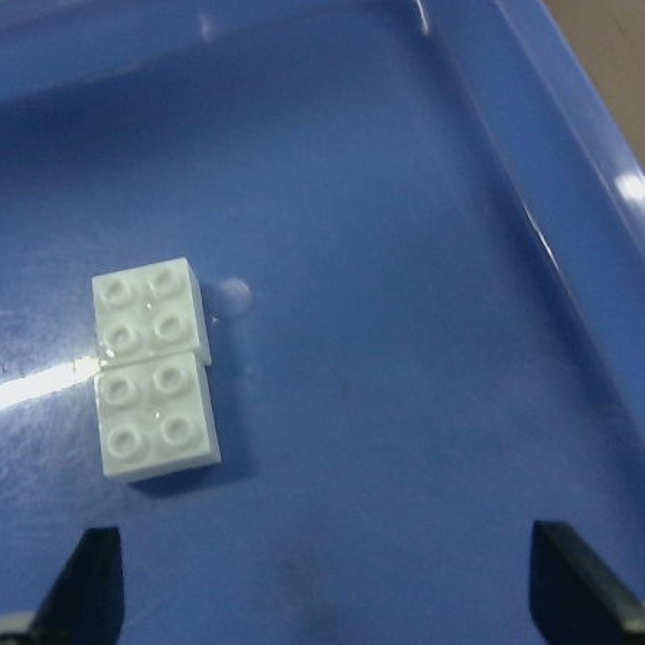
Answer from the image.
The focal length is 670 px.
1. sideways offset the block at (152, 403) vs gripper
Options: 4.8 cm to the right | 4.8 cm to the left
4.8 cm to the left
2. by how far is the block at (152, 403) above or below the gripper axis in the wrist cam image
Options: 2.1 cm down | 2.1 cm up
2.1 cm up
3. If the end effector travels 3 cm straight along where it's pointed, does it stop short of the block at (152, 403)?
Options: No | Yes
Yes
